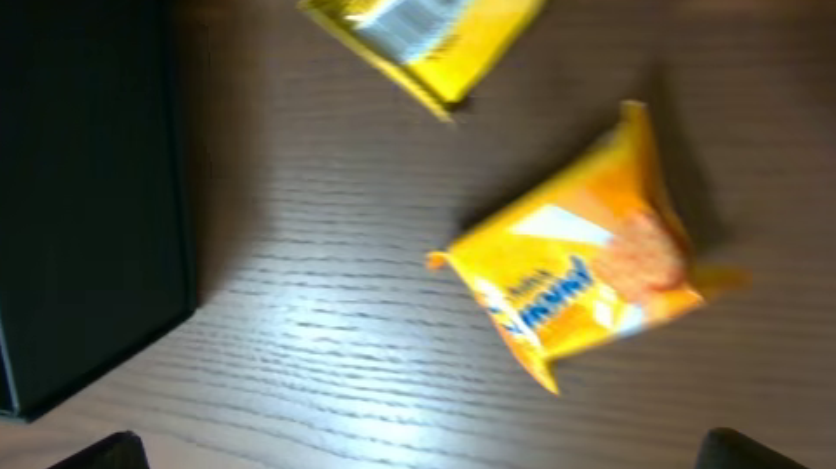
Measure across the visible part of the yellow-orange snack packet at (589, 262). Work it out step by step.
Real size ≈ 6.1 cm
Edges: (500, 333), (668, 201)
Size in pixels = √((668 − 500)² + (333 − 201)²) = 214 px
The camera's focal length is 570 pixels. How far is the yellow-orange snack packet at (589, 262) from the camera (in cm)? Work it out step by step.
Distance = focal length × real size ÷ size in pixels = 570 × 6.1 ÷ 214 = 16.2 cm
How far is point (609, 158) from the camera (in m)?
0.153
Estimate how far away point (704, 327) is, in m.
0.183
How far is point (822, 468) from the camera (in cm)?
18.9
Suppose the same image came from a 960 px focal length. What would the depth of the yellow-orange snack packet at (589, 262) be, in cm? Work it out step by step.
Distance = focal length × real size ÷ size in pixels = 960 × 6.1 ÷ 214 = 27.4 cm
